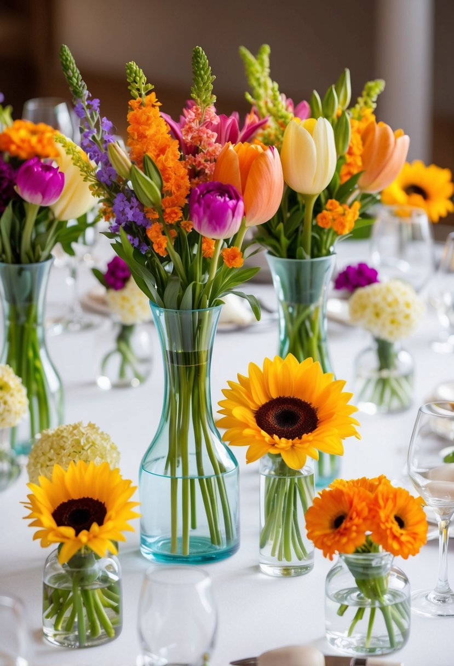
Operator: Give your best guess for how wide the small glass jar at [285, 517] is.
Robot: 0.04 meters
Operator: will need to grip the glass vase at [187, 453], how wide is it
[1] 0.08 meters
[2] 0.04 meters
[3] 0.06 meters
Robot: [1] 0.08 meters
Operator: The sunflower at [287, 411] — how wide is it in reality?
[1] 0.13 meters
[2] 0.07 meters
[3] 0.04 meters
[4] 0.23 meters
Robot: [1] 0.13 meters
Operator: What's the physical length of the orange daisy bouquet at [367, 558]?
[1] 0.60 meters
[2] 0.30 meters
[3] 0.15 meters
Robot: [3] 0.15 meters
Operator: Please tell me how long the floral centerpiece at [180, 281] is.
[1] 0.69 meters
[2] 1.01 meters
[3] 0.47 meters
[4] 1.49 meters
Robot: [3] 0.47 meters
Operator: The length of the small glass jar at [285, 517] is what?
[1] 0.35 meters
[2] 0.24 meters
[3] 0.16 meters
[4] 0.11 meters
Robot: [4] 0.11 meters
